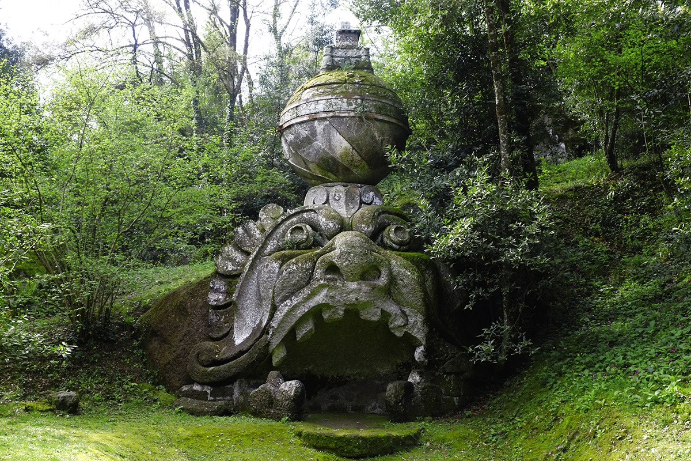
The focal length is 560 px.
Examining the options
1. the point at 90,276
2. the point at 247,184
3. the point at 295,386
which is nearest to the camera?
the point at 295,386

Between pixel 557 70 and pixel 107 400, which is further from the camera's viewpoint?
pixel 557 70

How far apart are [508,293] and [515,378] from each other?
3.02ft

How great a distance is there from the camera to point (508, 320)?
19.1 feet

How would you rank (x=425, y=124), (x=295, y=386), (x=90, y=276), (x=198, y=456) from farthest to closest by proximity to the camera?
(x=425, y=124) > (x=90, y=276) > (x=295, y=386) > (x=198, y=456)

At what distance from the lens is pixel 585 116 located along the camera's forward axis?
35.6 feet

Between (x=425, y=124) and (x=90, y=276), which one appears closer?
(x=90, y=276)

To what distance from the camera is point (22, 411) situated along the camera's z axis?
5.16 metres

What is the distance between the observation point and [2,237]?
16.6ft

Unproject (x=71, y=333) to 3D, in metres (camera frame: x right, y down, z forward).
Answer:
(-3.36, 1.27, 6.84)

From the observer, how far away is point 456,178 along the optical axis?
21.1 ft

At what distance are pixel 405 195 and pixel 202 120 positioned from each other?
12132mm

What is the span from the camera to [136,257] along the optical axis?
7965 mm

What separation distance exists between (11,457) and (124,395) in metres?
2.96

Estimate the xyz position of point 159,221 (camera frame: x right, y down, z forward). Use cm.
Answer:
(-262, -13, 789)

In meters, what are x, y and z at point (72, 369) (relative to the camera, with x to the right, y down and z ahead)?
(-3.16, 1.61, 6.46)

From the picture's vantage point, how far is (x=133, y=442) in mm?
4430

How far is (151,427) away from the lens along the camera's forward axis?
16.7 ft

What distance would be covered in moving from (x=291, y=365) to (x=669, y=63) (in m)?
6.83

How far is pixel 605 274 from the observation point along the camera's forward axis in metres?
7.50

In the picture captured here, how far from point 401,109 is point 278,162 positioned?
8.33 m

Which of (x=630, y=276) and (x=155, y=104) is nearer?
(x=630, y=276)

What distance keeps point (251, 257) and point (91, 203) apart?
240 cm
